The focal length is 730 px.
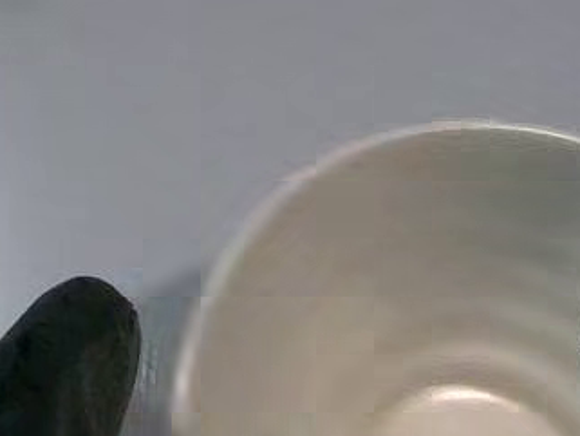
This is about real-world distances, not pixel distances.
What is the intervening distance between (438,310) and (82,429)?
4.43 inches

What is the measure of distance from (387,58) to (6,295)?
153mm

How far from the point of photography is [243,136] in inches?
8.83

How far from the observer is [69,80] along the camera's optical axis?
0.738 feet

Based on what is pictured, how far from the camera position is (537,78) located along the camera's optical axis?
275 mm

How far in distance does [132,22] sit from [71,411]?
0.632 ft

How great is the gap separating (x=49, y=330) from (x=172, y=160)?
0.136 metres

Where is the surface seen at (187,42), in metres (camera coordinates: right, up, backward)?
(-0.034, 0.057, -0.246)

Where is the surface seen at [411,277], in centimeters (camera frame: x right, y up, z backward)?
(2.8, -1.4, -17.1)

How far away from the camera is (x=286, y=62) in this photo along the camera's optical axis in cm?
25.0

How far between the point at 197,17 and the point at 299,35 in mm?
35

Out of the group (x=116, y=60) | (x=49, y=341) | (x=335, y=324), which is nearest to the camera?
(x=49, y=341)

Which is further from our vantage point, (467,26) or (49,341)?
(467,26)

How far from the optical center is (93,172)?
0.205 metres

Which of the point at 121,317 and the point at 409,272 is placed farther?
the point at 409,272

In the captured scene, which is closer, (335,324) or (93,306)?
(93,306)

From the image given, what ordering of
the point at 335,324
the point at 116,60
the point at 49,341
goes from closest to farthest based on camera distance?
the point at 49,341, the point at 335,324, the point at 116,60

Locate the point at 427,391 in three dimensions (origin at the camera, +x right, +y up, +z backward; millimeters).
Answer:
(33, -42, -174)

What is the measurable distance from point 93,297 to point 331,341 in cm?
8.4

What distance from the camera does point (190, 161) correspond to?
0.702 ft

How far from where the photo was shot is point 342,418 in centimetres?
16.5

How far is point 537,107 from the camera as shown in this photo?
0.265 m

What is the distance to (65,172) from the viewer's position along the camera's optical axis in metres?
0.203
